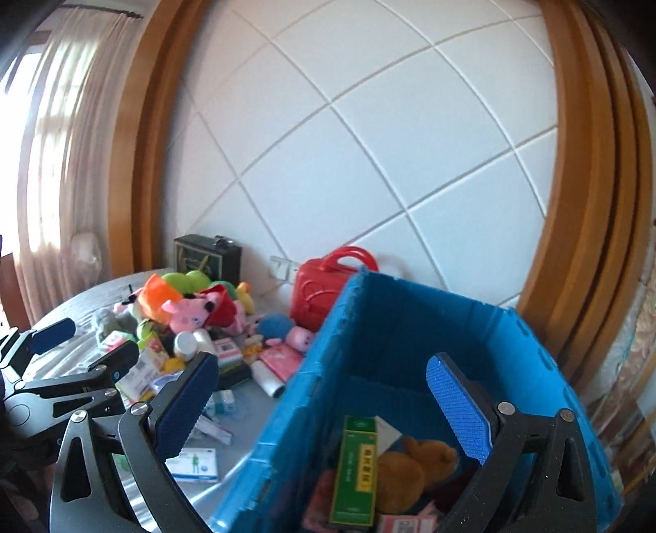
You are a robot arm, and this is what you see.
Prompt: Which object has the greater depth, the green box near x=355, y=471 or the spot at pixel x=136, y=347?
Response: the green box near x=355, y=471

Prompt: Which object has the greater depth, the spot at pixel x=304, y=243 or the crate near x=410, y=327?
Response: the spot at pixel x=304, y=243

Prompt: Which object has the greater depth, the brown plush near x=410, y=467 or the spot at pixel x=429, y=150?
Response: the spot at pixel x=429, y=150

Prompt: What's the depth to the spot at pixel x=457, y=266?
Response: 70 centimetres

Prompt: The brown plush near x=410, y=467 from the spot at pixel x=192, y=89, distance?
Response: 143 centimetres

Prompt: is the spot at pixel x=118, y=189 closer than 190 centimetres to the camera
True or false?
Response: true

